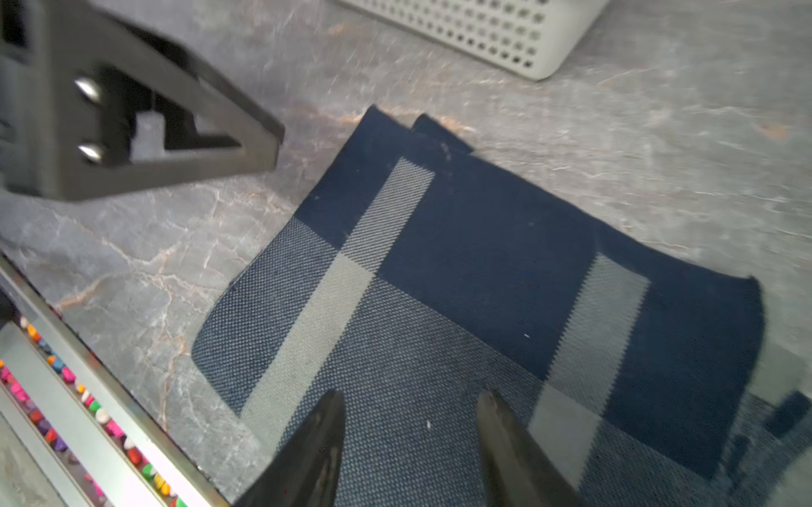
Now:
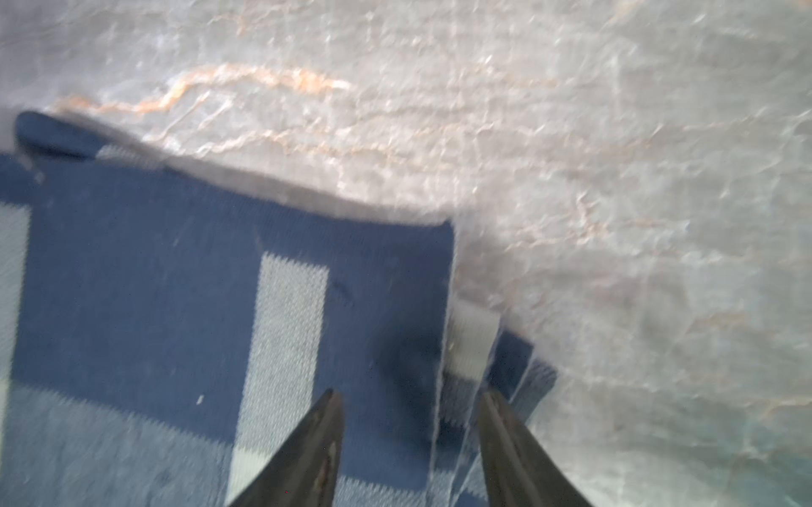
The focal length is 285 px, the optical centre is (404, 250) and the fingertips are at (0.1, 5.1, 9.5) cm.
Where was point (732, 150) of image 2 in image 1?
[729, 211]
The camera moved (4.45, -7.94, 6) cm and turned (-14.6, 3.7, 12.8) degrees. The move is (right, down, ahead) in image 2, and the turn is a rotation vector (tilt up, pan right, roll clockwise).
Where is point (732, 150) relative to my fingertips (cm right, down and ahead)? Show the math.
Match in image 1: (729, 211)
Lens distortion: small
Corrected for the turn = (729, 211) rotated by (14.6, -3.7, -12.8) degrees = (695, 65)
Disparity in y = 65 - 150 = -85 px
Pixels from centre = 65 - 250 = -185 px
Depth = (focal length * move down - pixels from centre * move ahead) / disparity = (285 * (-7.94) - (-185) * 6) / (-85) = (-2262.9 - (-1110)) / (-85) = -1152.9 / (-85) = 13.6 cm
Right of the camera ≈ 15.7 cm
Down from the camera ≈ -4.4 cm
Offset = (right, down, depth) - fingertips = (15.7, -4.4, 13.6) - (0.1, 5.1, 9.5) = (15.6, -9.5, 4.1) cm
Would the fingertips close on that exact spot? no
